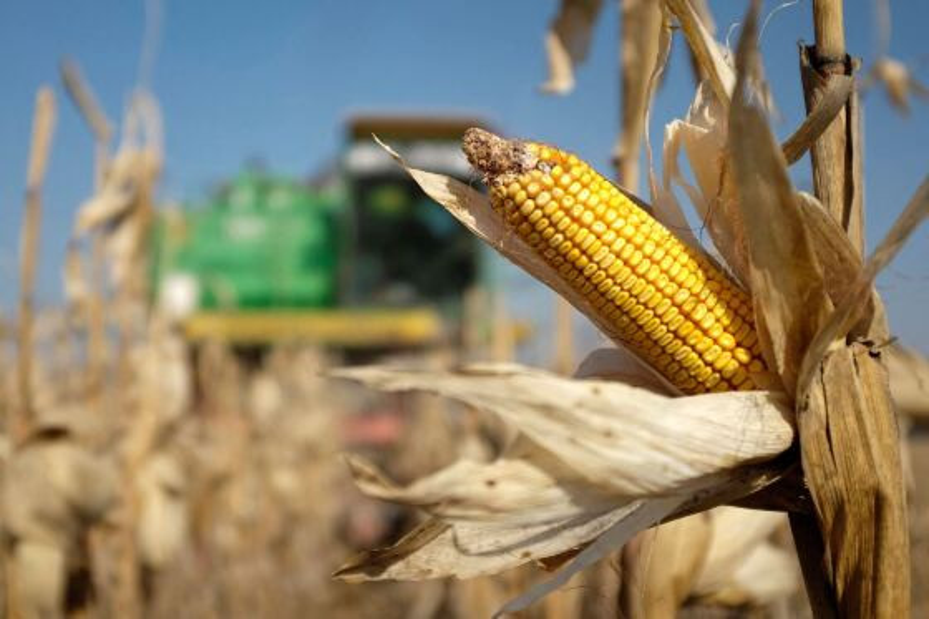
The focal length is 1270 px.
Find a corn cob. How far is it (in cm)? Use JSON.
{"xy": [622, 266], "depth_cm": 54.4}
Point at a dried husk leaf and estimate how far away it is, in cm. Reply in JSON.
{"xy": [616, 424], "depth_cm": 51.4}
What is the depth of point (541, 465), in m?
0.528
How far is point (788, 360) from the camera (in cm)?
52.1
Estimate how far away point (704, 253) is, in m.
0.559
